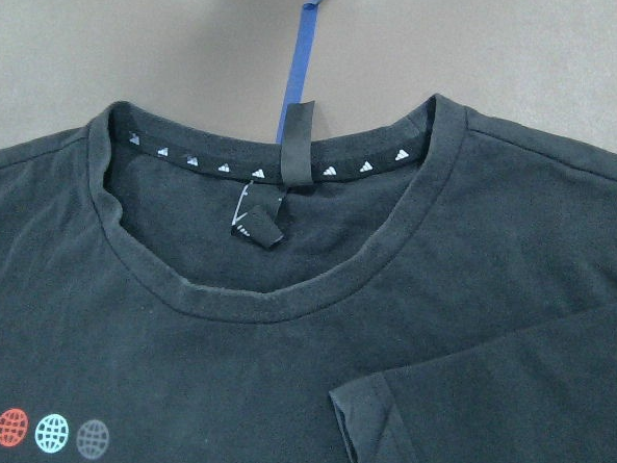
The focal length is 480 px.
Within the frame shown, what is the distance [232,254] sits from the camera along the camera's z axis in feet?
0.81

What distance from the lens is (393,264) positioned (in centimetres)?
23.1

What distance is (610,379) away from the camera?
20.0 cm

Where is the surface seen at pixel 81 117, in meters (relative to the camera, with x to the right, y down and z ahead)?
(-0.141, -0.071, 0.297)

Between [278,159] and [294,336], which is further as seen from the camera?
[278,159]

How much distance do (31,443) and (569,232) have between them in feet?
0.90

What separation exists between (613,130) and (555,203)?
2.03 inches

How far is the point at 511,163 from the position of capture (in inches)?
9.31

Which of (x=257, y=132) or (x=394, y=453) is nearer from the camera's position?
(x=394, y=453)

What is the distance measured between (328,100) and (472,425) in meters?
0.18

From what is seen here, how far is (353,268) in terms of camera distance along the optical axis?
23.1 centimetres

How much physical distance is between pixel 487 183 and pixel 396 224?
0.05 metres

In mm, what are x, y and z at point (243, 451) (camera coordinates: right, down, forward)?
(-29, 98, 216)

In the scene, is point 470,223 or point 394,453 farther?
point 470,223

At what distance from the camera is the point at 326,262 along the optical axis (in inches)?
9.41

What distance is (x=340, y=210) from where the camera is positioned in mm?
245

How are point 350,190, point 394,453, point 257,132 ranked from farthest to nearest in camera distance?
1. point 257,132
2. point 350,190
3. point 394,453

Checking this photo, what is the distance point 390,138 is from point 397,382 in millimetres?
122

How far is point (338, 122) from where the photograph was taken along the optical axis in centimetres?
26.6

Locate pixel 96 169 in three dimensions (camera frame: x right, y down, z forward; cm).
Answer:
(-11.9, -3.5, 26.9)

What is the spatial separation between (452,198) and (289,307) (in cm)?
9.5

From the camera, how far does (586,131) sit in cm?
24.1

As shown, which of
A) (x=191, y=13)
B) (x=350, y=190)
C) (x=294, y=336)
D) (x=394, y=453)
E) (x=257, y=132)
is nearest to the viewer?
(x=394, y=453)
